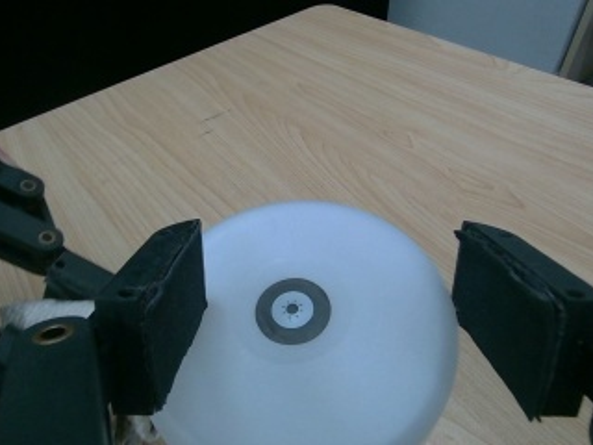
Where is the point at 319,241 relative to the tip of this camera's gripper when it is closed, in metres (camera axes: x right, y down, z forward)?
(-0.002, -0.001, 0.006)

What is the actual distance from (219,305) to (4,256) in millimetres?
90

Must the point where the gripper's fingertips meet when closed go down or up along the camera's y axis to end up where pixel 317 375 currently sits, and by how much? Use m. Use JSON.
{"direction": "down", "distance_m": 0.027}

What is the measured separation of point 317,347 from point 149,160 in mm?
309

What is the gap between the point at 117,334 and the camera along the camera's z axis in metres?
0.067

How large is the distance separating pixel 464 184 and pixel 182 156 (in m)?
0.235

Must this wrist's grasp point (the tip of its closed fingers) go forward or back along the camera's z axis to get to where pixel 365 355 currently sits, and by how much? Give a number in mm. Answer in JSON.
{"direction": "back", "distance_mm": 22}

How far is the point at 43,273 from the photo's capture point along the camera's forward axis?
0.462ft

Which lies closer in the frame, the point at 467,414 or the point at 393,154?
the point at 467,414

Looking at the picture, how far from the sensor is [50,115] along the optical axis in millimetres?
427

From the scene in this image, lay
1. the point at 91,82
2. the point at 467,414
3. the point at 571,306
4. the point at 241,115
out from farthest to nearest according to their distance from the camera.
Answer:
1. the point at 91,82
2. the point at 241,115
3. the point at 467,414
4. the point at 571,306

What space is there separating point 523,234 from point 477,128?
12.2cm

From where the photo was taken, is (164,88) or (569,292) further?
(164,88)

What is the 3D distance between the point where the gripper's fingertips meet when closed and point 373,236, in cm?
1.5

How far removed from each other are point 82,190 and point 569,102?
0.435 meters

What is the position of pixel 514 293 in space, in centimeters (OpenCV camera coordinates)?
(4.2, 1.4, 7.7)

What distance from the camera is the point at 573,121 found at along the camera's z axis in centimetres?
34.1

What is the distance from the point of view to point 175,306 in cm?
7.9

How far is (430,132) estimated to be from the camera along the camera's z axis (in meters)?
0.349

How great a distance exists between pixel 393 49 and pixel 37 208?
43.0 centimetres

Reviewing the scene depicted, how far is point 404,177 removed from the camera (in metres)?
0.312

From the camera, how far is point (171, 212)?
1.007 feet

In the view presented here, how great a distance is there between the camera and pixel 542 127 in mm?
340

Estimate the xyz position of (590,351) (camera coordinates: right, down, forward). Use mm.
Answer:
(49, 22, 67)

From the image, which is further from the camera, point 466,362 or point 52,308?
point 466,362

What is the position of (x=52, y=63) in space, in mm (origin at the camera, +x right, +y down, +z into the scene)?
(-436, -284, 714)

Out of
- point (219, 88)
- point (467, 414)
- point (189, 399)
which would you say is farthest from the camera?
point (219, 88)
